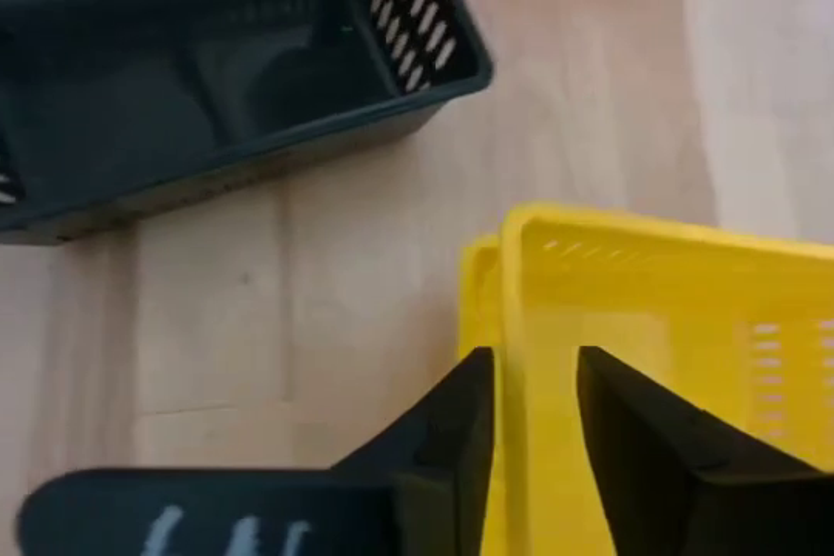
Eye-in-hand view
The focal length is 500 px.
left/right + up/down from the tool axis to the black basket at <153, 91>
[cm] No need to be exact. Tell me briefly.
It needs 13 centimetres left and 6 centimetres up.
Is the gap between the fingertips and the yellow basket at <757, 322> smaller than 10 centimetres?
No
